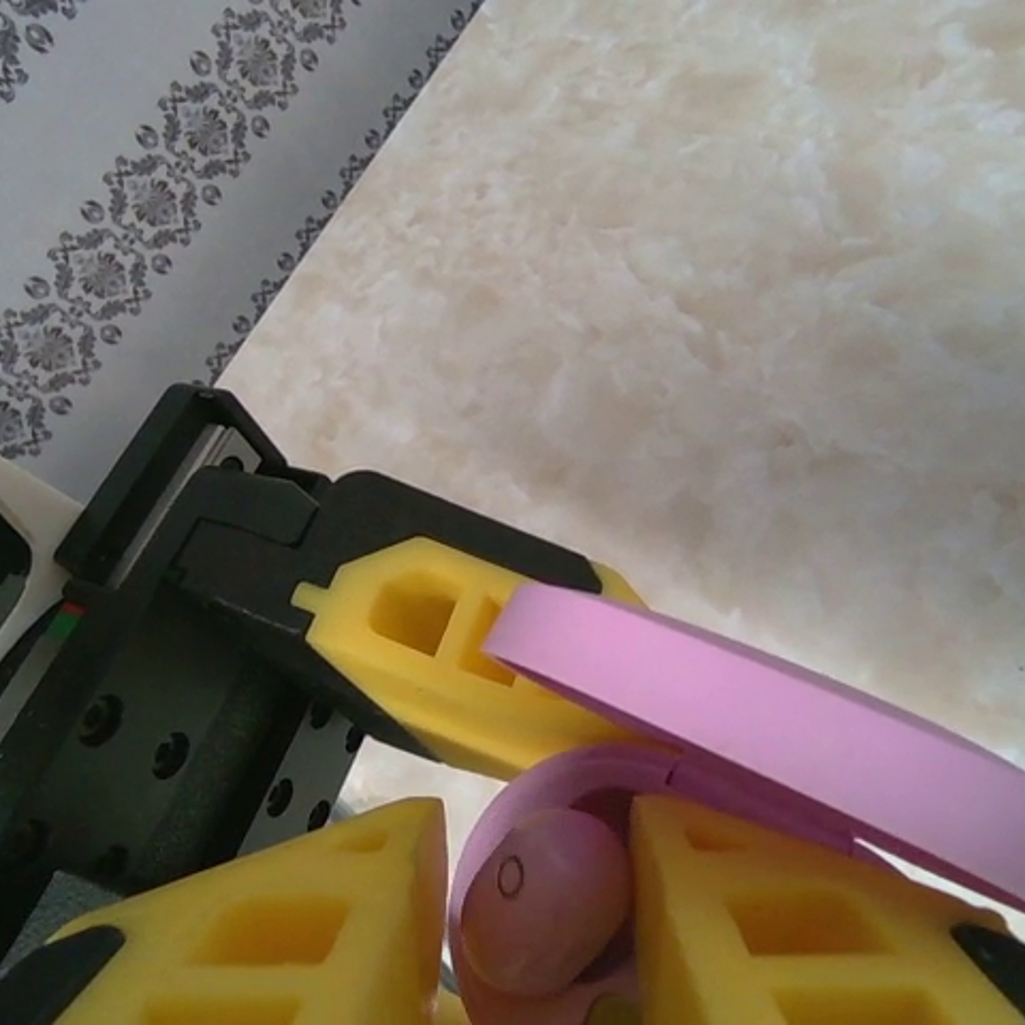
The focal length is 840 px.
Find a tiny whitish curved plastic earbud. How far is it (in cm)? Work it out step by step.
Location: (549, 897)
Edge pixels: (486, 983), (606, 824)
Size in pixels = √((606 - 486)² + (983 - 824)²) = 199 px
Real size ≈ 2.0 cm
Depth = focal length × real size / size in pixels = 840 × 2.0 / 199 = 8.4 cm
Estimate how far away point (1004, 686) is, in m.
0.314
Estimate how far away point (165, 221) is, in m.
0.568
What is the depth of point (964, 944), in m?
0.061
